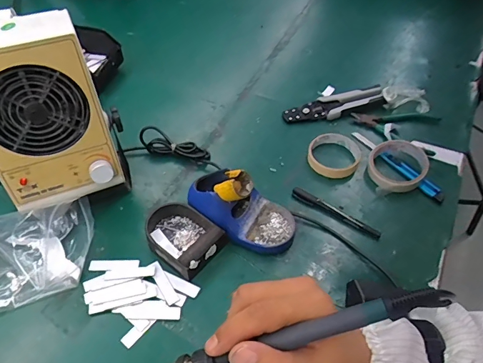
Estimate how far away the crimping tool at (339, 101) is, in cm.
72.9
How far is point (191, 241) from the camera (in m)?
0.53
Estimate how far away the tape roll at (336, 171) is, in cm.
65.2
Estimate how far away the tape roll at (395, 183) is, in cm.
63.0
